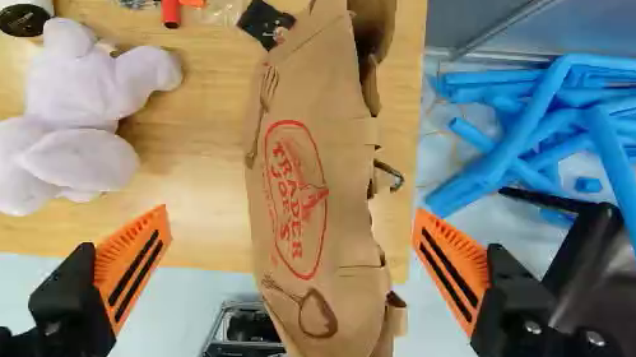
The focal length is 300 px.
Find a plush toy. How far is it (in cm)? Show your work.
Pixel: (60, 149)
Edges: (12, 214), (99, 42)
Span in pixels = √((99 - 12)² + (214 - 42)²) = 193 px
True span ≈ 25.9 cm
Distance from the camera = focal length × true span / span in pixels = 300 × 25.9 / 193 = 40.3 cm
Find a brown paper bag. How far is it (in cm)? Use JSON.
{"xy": [310, 140], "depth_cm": 30.2}
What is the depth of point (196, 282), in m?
1.21
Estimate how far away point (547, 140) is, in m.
1.16
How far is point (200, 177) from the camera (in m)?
0.53
